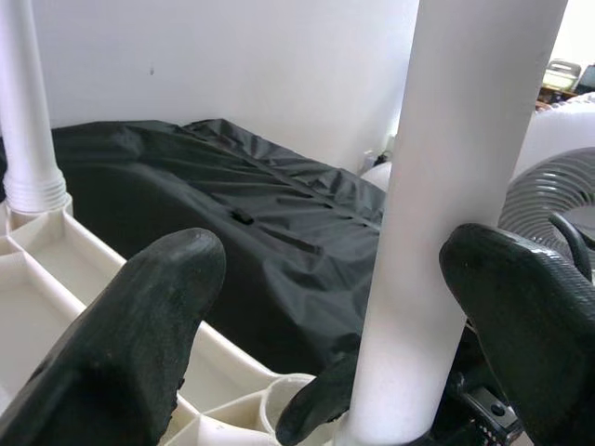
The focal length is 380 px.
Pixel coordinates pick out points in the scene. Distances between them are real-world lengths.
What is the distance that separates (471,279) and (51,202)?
372 millimetres

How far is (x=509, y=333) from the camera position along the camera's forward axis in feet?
0.242

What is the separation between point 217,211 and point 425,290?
44.5 centimetres

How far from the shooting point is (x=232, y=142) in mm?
798

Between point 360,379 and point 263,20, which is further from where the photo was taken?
point 263,20

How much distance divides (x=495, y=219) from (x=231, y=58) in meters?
0.783

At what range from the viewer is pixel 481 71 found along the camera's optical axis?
0.083 meters

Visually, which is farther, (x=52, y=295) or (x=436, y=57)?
(x=52, y=295)

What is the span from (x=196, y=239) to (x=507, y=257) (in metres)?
0.067

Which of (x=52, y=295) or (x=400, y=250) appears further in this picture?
(x=52, y=295)

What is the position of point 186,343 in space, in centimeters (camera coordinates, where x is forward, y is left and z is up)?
(7.6, 2.3, -2.4)

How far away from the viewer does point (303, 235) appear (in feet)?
1.769

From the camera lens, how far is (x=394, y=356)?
11.4 cm

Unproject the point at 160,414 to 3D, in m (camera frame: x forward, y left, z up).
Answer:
(0.066, 0.025, -0.034)

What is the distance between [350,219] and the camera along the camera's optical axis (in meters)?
0.620

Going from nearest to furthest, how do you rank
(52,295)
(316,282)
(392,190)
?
1. (392,190)
2. (52,295)
3. (316,282)

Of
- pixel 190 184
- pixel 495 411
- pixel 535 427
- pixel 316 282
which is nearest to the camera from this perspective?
pixel 535 427

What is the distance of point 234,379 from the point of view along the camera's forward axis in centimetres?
27.7

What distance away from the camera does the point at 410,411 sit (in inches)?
4.82

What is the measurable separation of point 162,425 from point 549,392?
6.8 cm

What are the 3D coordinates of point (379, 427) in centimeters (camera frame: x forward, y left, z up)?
(12.8, -2.7, -7.0)

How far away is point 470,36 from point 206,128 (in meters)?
0.762

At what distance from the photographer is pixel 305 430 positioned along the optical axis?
0.462ft
